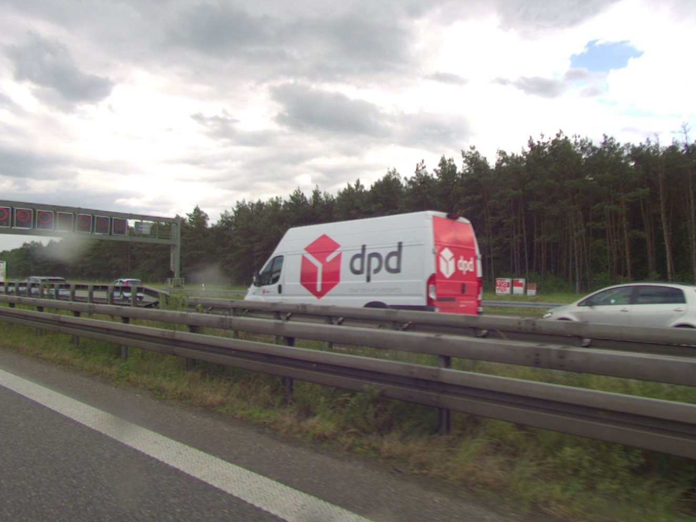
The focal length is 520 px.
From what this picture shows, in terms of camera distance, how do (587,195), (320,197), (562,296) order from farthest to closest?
(320,197) → (587,195) → (562,296)

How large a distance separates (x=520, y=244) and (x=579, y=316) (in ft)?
9.65

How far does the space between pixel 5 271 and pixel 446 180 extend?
42838 mm

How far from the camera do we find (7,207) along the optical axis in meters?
49.4

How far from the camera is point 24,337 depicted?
418 inches

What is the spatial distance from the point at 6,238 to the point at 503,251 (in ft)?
176

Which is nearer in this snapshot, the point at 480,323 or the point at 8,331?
the point at 480,323

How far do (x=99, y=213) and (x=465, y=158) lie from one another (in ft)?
126

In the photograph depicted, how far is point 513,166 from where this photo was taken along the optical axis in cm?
4604

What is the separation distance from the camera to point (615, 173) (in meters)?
43.5

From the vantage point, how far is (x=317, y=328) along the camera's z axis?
9200 millimetres

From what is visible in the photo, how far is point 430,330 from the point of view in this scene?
300 inches

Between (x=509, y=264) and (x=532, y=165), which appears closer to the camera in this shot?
(x=509, y=264)

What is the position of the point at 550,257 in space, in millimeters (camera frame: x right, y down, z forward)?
(3262, -56, 8405)

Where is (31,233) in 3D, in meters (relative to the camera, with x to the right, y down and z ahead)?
(-30.56, -2.59, 50.78)

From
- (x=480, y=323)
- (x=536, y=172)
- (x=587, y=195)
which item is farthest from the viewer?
(x=536, y=172)

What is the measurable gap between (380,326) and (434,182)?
48648 millimetres

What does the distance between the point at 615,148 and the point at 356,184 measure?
2983cm

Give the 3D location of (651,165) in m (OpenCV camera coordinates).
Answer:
(25.64, -7.87, 44.23)

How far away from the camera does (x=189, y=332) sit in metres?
10.8

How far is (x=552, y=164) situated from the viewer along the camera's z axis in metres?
48.5

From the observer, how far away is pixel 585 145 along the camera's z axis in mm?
47880

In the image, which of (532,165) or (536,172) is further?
(532,165)
